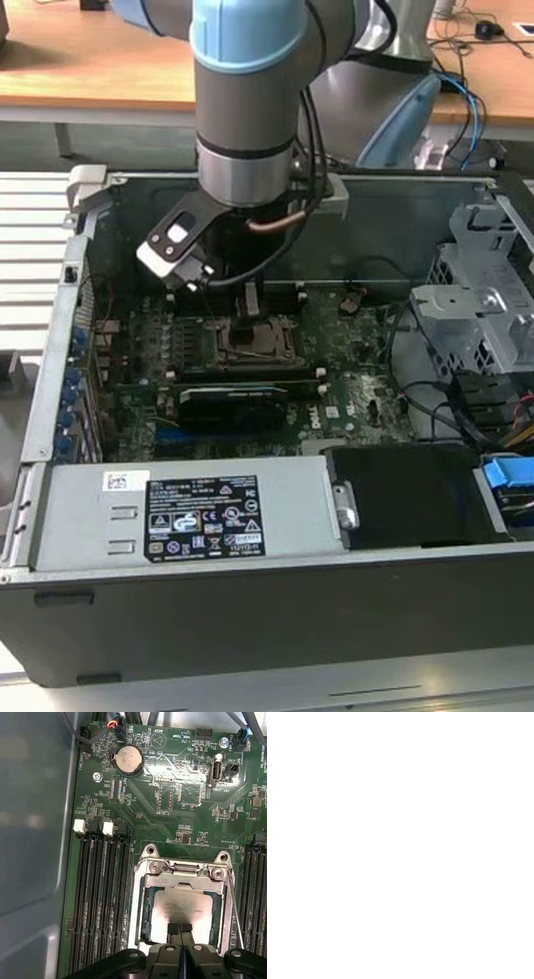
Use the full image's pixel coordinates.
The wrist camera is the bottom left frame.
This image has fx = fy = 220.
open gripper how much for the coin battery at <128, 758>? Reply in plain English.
That'd be about 2.4 cm.
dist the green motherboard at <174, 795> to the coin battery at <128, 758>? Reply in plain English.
Somewhere around 4.4 cm.
